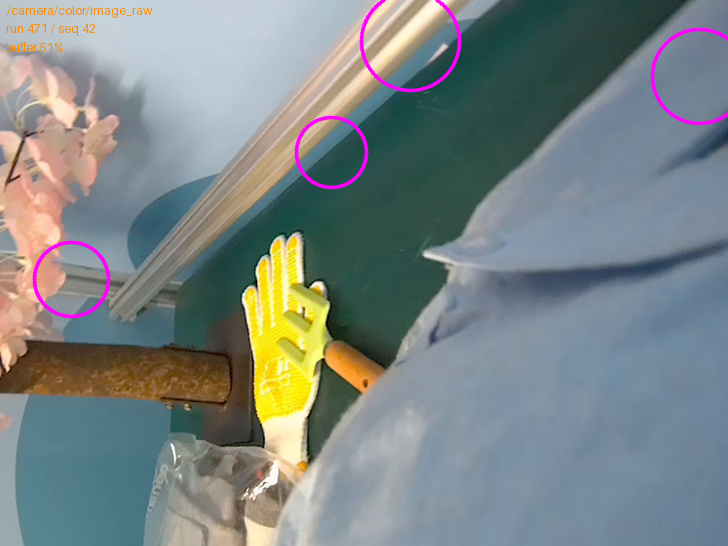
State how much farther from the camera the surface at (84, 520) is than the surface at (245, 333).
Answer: About 13.9 cm.
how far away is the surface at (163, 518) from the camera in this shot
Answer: Looks like 60.6 cm.
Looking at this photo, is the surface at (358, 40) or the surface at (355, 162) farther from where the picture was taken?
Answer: The surface at (355, 162) is the more distant one.
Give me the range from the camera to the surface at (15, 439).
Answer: Maybe 76.1 cm.
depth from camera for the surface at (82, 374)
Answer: Maybe 56.7 cm.
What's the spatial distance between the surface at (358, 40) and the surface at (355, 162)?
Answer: About 13.0 cm.
